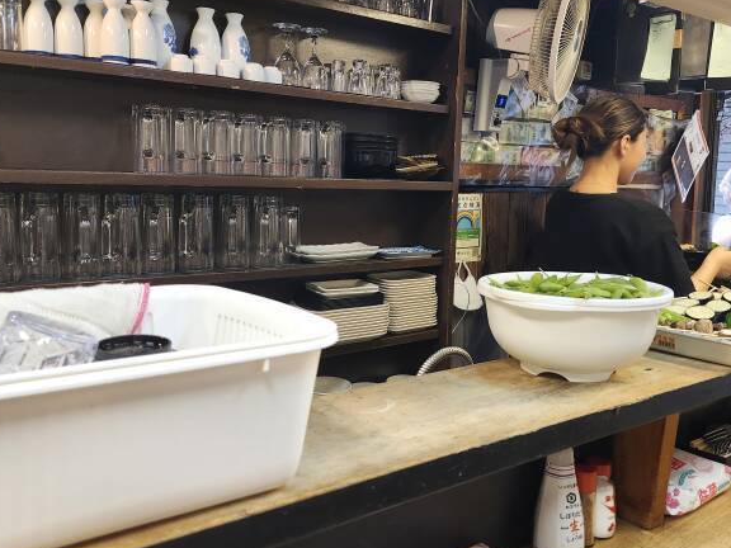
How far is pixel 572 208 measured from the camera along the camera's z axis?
265cm

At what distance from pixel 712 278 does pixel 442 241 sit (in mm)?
1190

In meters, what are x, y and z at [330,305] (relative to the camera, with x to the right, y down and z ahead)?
(-0.14, 0.12, 2.82)

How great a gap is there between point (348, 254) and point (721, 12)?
64.3 inches

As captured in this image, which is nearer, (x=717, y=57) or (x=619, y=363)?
(x=619, y=363)

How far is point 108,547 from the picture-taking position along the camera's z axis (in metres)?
0.70

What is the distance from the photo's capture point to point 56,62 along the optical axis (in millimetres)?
2153

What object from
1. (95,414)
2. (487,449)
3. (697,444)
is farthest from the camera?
(697,444)

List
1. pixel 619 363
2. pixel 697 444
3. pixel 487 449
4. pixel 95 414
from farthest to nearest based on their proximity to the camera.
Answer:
pixel 697 444
pixel 619 363
pixel 487 449
pixel 95 414

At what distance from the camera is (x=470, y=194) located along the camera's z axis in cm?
341

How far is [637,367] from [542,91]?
4.18 feet

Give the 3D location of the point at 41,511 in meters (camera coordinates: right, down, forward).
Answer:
(-0.29, 0.21, 0.65)

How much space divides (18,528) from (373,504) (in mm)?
403

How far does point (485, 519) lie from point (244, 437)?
0.74 meters

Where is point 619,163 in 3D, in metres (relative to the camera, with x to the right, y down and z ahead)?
(0.99, -0.43, 2.64)

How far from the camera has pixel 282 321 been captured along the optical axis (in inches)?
32.6

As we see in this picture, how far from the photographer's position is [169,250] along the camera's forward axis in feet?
8.27

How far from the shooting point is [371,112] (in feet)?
10.5

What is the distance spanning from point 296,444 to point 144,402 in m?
0.20

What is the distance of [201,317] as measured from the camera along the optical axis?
3.25 feet

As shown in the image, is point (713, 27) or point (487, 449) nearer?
point (487, 449)

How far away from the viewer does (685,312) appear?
1.65 meters

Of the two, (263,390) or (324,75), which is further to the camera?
(324,75)
